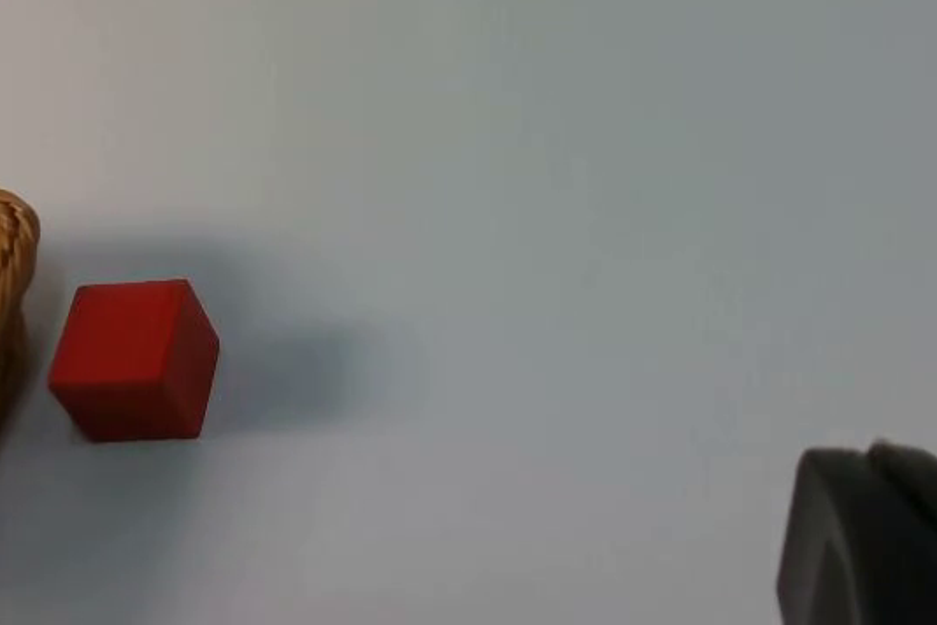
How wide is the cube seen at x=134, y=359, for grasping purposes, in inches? 2.7 in
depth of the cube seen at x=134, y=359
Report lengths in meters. 0.433 m
